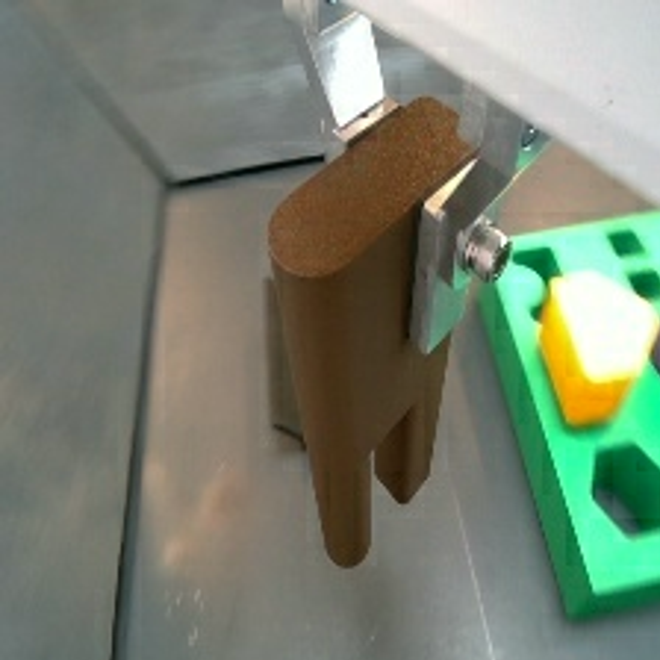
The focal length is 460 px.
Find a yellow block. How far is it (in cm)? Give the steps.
Location: (596, 337)
Edge pixels: (540, 334), (640, 367)
Size in pixels = √((640 - 540)² + (367 - 334)²) = 105 px
Physical size ≈ 6.8 cm
Depth = focal length · physical size / size in pixels = 460 · 6.8 / 105 = 29.8 cm
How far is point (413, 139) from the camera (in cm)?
12.7
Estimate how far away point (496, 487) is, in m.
0.352
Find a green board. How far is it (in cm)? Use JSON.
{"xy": [632, 514], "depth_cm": 33.2}
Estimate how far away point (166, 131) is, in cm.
52.2
